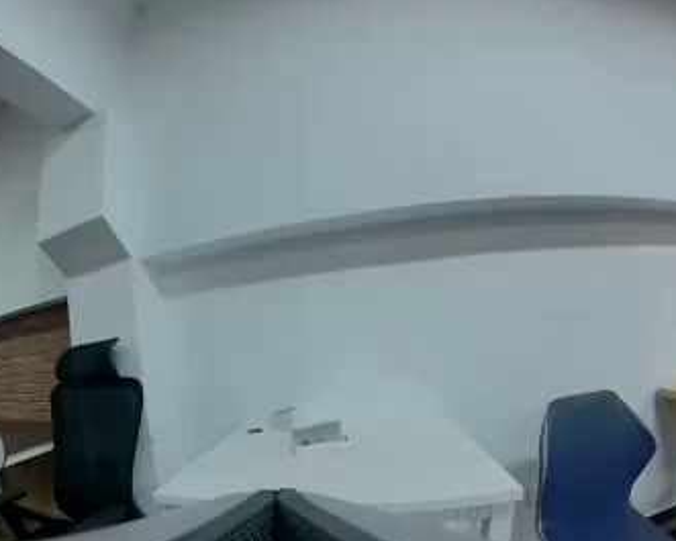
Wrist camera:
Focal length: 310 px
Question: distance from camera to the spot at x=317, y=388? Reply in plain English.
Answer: The z-distance from the camera to the spot at x=317, y=388 is 102.0 cm.

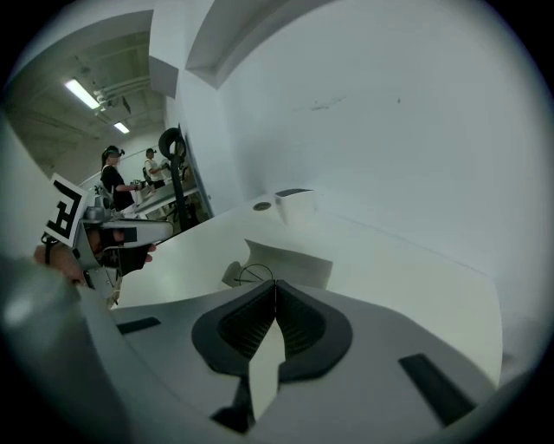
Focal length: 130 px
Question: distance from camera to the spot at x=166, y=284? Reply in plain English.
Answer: The z-distance from the camera to the spot at x=166, y=284 is 21.2 cm.

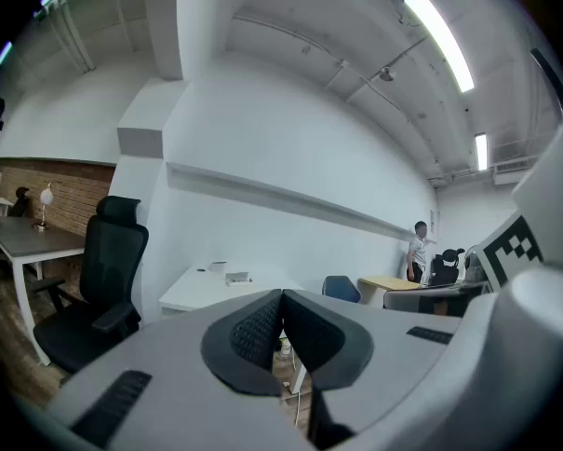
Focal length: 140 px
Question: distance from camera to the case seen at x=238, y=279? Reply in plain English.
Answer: The z-distance from the camera to the case seen at x=238, y=279 is 78.1 cm.

